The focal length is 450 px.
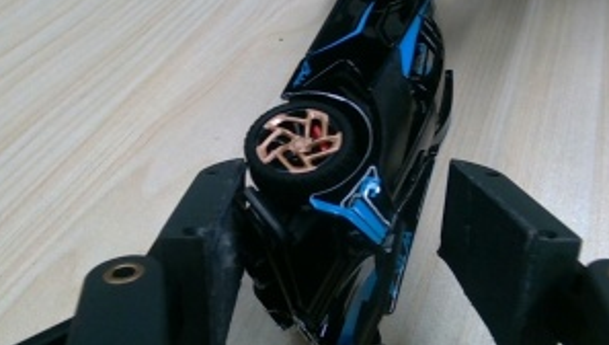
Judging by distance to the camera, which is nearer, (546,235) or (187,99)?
(546,235)

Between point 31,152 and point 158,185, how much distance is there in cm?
5.8

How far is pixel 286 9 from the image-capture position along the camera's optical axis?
0.229 m

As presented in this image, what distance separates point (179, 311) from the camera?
7.1cm

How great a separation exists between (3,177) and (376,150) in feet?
0.513

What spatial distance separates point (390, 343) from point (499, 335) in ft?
0.178

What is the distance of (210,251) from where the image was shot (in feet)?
0.229

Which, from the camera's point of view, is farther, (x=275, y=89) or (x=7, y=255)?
(x=275, y=89)

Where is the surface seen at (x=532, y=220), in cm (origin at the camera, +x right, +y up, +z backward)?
(3.7, -0.8, -7.1)

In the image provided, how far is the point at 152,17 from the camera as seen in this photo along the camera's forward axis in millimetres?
231

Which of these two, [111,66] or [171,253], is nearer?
[171,253]

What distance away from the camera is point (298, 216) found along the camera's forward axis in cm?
8.0

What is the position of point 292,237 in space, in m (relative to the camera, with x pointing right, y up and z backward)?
(-0.002, -0.012, -0.080)

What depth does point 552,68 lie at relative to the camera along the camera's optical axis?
0.192 metres

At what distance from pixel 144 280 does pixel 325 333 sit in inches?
1.47

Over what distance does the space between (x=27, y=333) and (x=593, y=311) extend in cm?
14.5

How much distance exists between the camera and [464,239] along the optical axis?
0.089 m

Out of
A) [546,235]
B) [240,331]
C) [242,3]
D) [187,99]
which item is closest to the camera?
[546,235]

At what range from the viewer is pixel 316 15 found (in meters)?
0.225

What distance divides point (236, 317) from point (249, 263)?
0.179ft

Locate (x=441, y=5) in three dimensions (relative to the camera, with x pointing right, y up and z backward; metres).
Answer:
(0.070, 0.086, -0.225)

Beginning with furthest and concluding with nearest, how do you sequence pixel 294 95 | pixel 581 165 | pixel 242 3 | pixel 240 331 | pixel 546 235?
pixel 242 3, pixel 581 165, pixel 240 331, pixel 294 95, pixel 546 235

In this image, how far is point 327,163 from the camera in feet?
0.257
